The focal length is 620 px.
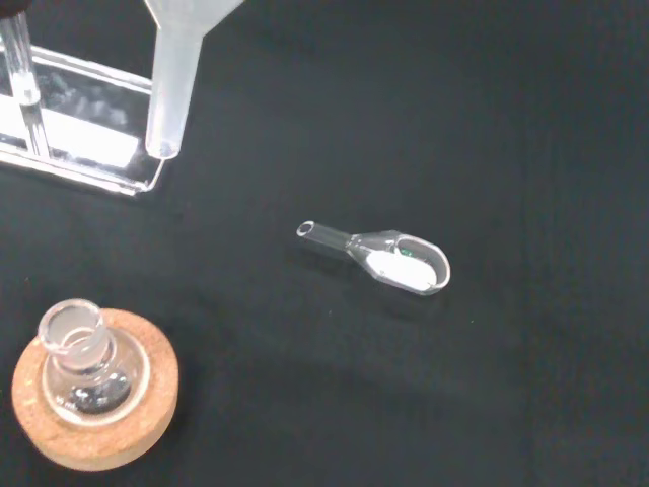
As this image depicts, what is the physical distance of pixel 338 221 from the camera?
0.51 metres

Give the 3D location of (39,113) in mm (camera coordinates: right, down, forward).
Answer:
(-228, -104, 493)

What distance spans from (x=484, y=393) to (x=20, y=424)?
310 millimetres

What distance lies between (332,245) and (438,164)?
150mm

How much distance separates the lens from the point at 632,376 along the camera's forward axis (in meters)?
0.49

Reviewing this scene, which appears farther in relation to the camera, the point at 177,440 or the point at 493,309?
the point at 493,309

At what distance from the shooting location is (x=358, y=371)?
1.462ft

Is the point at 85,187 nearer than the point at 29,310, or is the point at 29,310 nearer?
the point at 29,310

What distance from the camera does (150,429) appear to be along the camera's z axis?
1.191 ft

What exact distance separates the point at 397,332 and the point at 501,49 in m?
0.38

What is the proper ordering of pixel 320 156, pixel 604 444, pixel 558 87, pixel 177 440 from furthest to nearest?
pixel 558 87
pixel 320 156
pixel 604 444
pixel 177 440

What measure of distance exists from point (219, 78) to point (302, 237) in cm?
18.1

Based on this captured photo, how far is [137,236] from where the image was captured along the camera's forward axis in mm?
465

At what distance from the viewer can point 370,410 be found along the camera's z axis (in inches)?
17.04

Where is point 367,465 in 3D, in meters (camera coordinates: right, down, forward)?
(0.026, 0.147, 0.413)

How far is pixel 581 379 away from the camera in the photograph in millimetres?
482

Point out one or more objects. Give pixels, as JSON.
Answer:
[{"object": "small glass weighing scoop", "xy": [383, 257]}]

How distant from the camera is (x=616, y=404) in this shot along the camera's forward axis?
0.48 m
